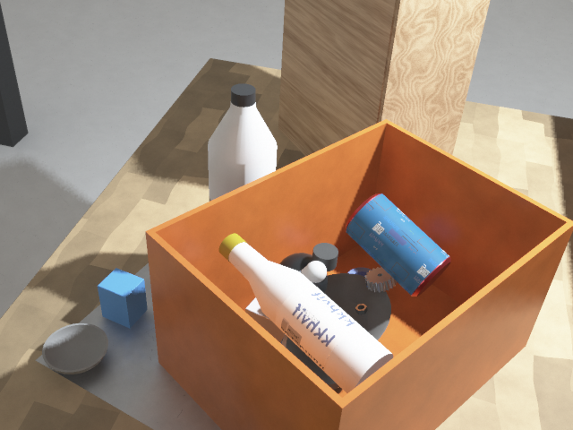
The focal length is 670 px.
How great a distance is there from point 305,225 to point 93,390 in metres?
0.348

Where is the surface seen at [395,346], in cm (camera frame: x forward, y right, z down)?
(91.3, 14.8, 17.8)

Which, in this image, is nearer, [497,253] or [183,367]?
[183,367]

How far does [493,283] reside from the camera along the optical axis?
70.3cm

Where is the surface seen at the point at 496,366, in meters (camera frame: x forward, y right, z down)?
(0.872, 0.273, 0.197)

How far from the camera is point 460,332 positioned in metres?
0.694

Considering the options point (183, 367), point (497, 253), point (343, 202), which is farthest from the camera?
point (343, 202)

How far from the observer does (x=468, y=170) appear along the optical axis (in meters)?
0.874

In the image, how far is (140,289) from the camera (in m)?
0.909

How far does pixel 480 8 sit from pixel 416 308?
1.485 ft

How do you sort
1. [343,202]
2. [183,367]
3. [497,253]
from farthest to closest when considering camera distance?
[343,202]
[497,253]
[183,367]

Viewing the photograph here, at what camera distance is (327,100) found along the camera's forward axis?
3.766 ft

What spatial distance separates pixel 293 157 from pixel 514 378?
58.0 centimetres

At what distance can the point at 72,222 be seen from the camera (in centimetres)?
236.7

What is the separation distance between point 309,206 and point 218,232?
0.525 ft

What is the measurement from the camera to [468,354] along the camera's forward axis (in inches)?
29.69

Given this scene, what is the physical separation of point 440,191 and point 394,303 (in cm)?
17.7

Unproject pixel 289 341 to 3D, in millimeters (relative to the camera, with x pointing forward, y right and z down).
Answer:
(732, 3, 137)

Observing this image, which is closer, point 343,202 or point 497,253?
point 497,253

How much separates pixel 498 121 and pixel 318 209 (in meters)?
0.654

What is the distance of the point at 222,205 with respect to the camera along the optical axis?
0.795 meters

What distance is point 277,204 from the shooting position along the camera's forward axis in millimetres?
870
